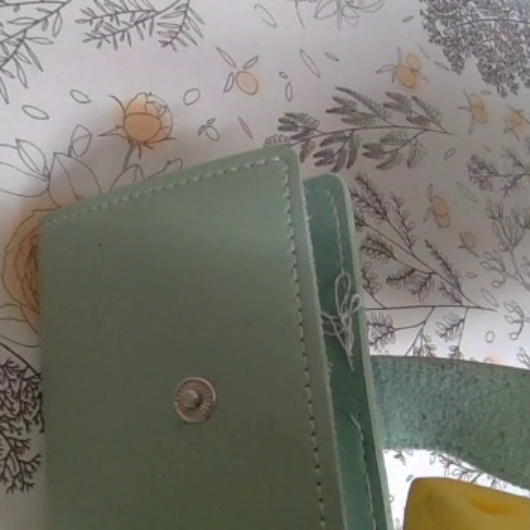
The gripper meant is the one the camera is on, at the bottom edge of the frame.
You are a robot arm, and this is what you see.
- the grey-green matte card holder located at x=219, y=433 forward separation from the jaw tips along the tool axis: 0.018 m.
